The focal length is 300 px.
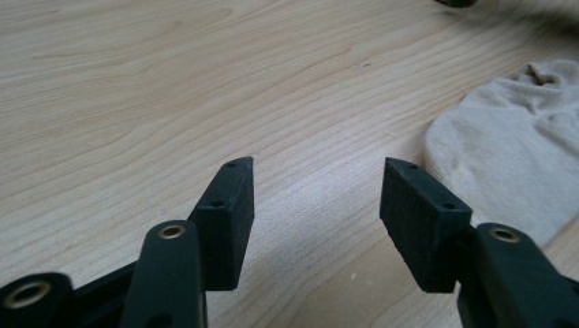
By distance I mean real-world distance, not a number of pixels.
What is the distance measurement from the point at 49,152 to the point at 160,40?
0.108 metres

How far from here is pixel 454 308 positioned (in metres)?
0.117

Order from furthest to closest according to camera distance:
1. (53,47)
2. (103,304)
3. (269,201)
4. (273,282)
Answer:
(53,47)
(269,201)
(273,282)
(103,304)

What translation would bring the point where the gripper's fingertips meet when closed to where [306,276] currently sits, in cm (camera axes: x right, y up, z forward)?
(-0.3, -3.9, 0.8)

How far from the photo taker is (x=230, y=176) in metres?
0.087

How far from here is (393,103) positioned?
0.186 metres

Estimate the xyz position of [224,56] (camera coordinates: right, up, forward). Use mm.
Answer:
(-45, 74, 205)

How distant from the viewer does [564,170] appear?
0.525ft

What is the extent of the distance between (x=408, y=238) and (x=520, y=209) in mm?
96

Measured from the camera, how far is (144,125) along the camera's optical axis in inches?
6.46

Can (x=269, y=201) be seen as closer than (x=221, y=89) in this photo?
Yes

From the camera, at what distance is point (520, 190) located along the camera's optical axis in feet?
0.487

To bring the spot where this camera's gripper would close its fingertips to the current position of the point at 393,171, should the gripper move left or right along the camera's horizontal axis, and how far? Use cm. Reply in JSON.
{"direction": "right", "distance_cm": 2.3}

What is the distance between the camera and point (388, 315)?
11.5 cm

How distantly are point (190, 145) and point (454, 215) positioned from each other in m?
0.129

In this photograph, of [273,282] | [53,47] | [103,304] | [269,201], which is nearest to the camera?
[103,304]

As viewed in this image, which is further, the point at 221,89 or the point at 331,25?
the point at 331,25

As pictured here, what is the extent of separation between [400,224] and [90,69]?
20.7cm

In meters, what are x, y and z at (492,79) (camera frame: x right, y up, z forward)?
(0.140, 0.058, 0.203)

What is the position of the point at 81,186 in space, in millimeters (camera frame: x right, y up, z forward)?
(-99, -11, 140)

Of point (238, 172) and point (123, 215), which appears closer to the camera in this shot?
point (238, 172)

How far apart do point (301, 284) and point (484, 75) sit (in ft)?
0.638

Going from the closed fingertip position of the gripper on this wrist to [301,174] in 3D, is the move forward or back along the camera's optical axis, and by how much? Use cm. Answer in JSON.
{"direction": "forward", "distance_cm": 3.7}

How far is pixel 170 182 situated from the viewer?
0.144 m

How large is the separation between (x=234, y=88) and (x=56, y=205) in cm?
11.1

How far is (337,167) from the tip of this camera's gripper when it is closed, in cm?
4.4

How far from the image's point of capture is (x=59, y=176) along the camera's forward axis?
0.142 metres
